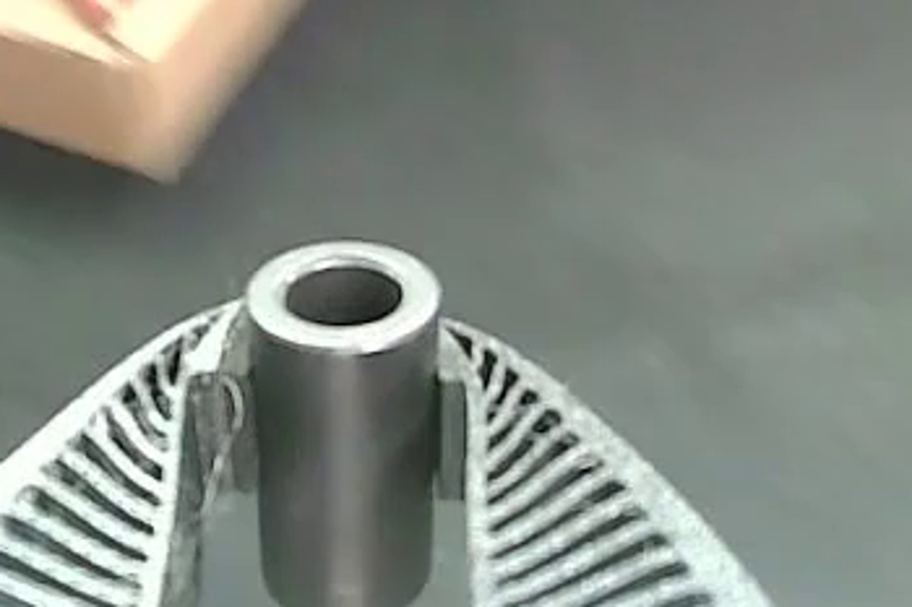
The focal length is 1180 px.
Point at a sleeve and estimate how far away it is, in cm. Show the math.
Pixel: (342, 454)
Edges: (256, 433), (439, 433)
Size in pixels = 439 - 256 = 183 px
Real size ≈ 1.9 cm
Depth = focal length × real size / size in pixels = 1180 × 1.9 / 183 = 12.3 cm
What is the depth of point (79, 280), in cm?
27.2
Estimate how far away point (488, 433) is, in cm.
11.2
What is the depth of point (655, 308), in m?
0.262
